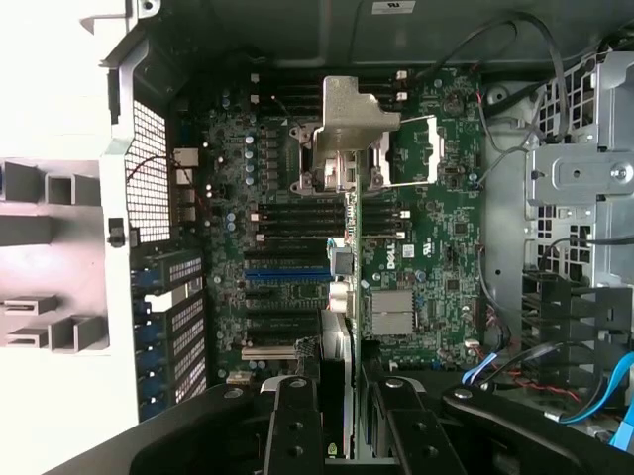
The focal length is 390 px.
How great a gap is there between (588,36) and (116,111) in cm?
39.1

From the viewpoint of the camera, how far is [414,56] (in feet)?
1.218

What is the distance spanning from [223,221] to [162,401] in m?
0.179

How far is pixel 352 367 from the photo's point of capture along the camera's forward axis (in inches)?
5.38

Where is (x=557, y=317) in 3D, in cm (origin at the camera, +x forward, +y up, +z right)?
(33.1, -6.4, 20.7)

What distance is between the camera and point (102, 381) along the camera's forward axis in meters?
0.434

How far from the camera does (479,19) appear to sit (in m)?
0.303

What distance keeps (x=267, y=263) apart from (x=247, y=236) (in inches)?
1.41

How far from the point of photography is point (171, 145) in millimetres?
370

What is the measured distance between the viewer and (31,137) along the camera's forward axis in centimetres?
41.9

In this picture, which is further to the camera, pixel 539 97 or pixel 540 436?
pixel 539 97

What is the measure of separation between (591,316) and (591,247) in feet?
0.190

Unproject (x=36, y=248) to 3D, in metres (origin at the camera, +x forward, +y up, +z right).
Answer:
(0.421, -0.007, -0.306)

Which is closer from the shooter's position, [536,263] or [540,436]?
[540,436]

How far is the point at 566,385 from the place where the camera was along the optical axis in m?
0.334

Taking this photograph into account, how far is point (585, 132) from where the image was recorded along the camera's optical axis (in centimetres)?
32.9

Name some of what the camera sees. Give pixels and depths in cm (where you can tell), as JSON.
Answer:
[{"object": "motherboard", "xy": [421, 272], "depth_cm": 40.0}, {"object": "gpu", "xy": [346, 332]}]

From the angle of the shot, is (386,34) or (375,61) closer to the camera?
(386,34)
